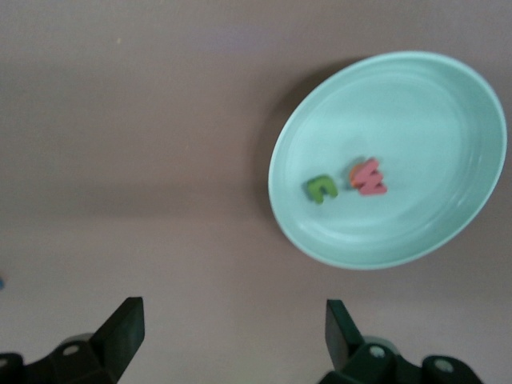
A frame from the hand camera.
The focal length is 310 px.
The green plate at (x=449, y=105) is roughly 197 mm across.
